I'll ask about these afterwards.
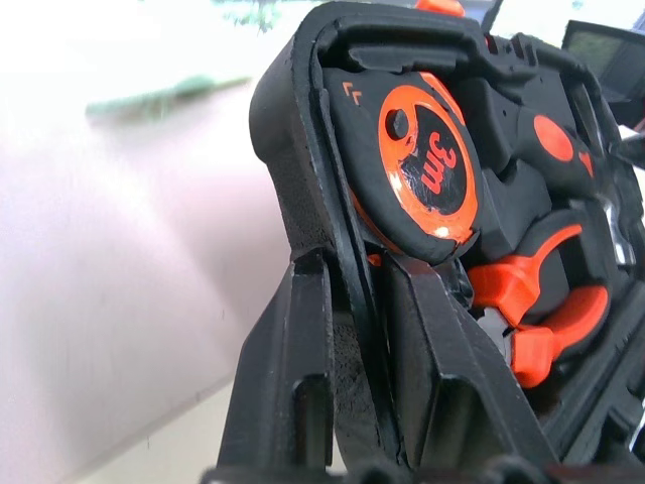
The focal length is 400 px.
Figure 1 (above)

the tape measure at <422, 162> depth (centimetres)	10.9
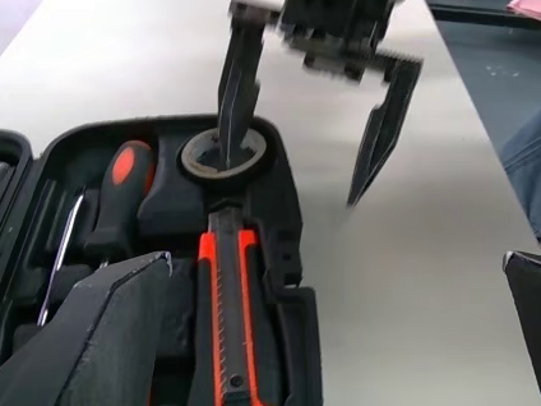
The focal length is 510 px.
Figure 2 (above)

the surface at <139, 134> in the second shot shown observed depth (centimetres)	31.6
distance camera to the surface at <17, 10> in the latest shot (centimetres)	49.6
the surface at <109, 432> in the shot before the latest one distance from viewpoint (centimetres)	14.7
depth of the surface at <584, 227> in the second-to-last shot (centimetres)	17.9
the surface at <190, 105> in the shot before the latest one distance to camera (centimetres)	32.3
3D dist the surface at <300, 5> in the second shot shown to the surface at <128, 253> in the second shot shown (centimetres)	14.2
